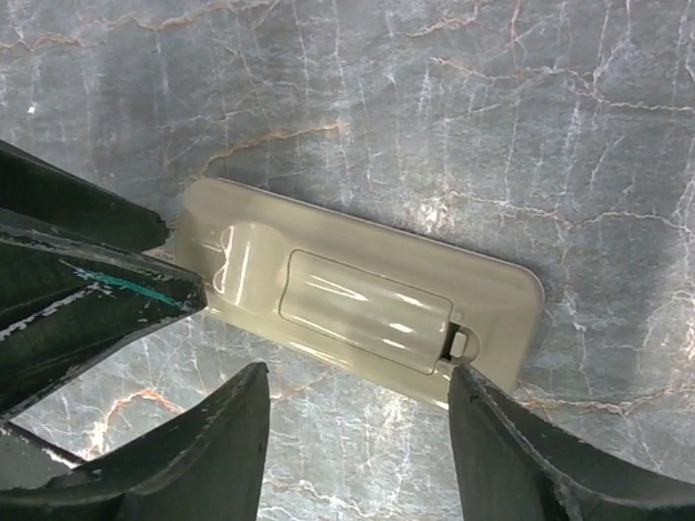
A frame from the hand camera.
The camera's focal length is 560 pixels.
Determine whether the beige battery cover at 400,306 is narrower than 0.09 metres. -> Yep.
Depth of the beige battery cover at 400,306 from the viewer (meters)? A rough figure will do. -> 0.17 metres.
